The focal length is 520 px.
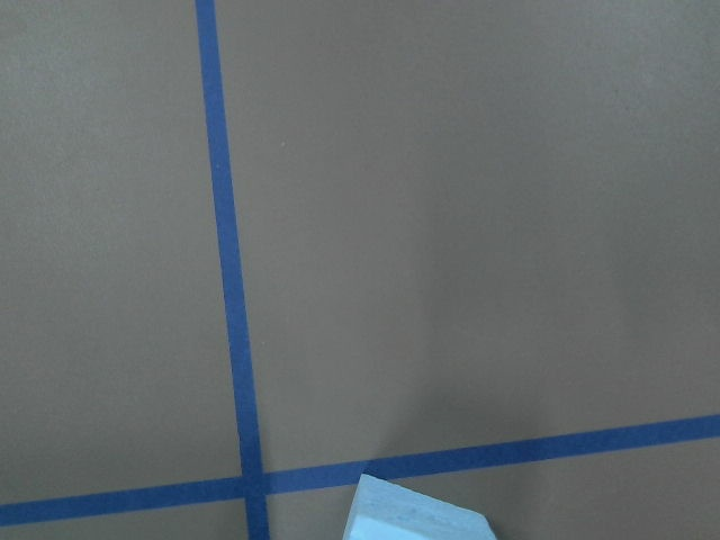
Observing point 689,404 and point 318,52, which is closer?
point 689,404

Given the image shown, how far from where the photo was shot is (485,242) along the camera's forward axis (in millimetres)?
255

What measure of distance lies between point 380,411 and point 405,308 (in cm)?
5.0

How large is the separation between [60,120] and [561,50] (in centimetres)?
26.1

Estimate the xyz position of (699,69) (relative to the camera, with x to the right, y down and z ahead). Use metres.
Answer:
(0.170, -0.102, 0.260)

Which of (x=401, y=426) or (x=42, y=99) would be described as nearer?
(x=401, y=426)

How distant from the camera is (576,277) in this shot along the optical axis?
0.251 m

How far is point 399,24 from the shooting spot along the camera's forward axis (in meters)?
0.270

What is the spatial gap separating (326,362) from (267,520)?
0.078 m

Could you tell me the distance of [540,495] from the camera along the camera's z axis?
0.240m

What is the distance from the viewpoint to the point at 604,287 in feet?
0.820

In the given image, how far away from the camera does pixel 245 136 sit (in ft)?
0.873

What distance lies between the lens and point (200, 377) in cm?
25.3

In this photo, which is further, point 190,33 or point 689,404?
point 190,33

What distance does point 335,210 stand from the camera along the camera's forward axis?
0.260 metres

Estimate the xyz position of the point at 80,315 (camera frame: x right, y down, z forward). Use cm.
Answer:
(-13.9, 2.2, 25.9)

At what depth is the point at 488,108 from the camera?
0.262m

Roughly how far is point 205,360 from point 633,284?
0.687 feet

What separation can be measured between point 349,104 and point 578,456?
0.666ft

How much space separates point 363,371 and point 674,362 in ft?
0.479

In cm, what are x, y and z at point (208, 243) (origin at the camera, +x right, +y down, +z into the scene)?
(-7.5, -1.4, 26.0)
